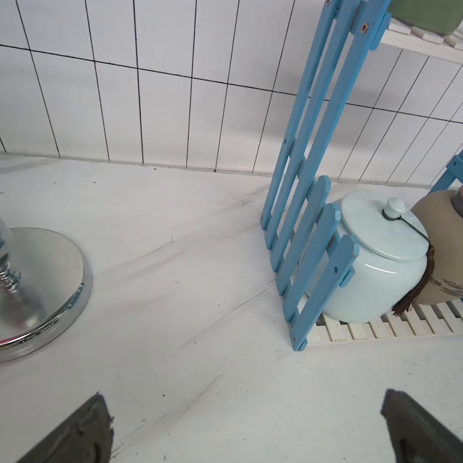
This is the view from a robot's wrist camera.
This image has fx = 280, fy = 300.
- How far laterally do the gripper fingers have to travel to be aligned with the chrome stand at (12, 308)?
- left: 22.0 cm
- How far in front of the tool tip does the chrome stand at (12, 308) sit along the tool axis, ignoring sideways offset?
- 15.1 cm
